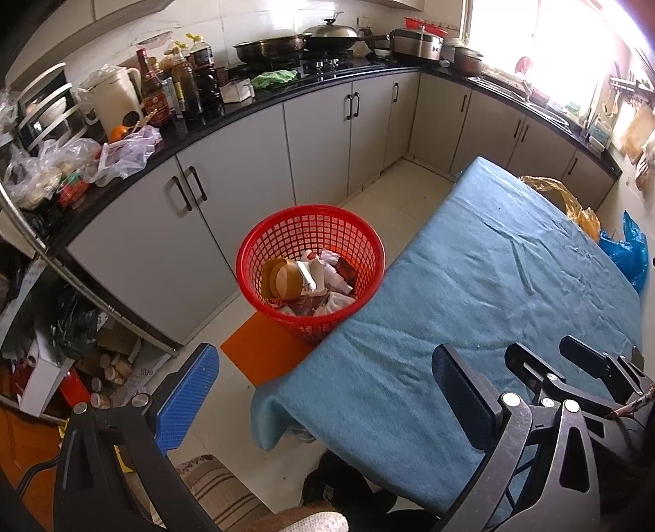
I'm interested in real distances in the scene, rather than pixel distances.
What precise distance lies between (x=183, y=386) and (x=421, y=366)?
25.3cm

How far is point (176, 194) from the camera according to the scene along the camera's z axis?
0.597m

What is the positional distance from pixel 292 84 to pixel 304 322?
843mm

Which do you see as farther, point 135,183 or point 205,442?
point 205,442

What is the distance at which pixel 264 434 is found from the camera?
295mm

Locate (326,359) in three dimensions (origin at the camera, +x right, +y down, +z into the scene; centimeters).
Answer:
(0.1, 9.6, 26.8)

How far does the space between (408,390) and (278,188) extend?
0.870m

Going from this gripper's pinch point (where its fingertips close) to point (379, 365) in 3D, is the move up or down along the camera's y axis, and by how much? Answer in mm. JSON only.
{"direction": "down", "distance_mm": 68}

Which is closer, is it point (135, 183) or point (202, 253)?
point (135, 183)

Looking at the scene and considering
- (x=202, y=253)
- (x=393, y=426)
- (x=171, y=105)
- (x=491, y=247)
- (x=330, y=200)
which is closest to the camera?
(x=393, y=426)

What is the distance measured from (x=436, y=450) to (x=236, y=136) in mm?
837

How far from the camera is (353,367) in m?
0.263

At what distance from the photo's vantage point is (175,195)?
0.597m

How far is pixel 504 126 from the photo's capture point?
3.395 ft

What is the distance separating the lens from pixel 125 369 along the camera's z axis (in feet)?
2.598

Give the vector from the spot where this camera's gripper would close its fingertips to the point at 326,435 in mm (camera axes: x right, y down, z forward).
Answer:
(1, 134, 92)

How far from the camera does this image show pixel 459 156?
1418 millimetres

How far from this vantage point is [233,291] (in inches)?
42.30

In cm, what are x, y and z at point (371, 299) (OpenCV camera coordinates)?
(5.7, 3.3, 30.7)

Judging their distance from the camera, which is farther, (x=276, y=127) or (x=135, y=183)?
(x=276, y=127)

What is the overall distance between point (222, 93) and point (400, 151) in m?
1.368

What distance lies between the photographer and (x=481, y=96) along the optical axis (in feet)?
3.302

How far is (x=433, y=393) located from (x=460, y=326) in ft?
0.313

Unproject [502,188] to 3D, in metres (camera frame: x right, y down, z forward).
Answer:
(0.407, -0.195, 0.455)

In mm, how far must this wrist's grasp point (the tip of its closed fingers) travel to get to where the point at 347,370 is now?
151

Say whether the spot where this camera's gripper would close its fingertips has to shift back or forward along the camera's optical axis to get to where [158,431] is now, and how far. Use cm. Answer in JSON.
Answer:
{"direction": "back", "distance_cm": 7.5}

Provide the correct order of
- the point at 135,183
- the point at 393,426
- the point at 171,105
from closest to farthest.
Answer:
the point at 393,426, the point at 135,183, the point at 171,105
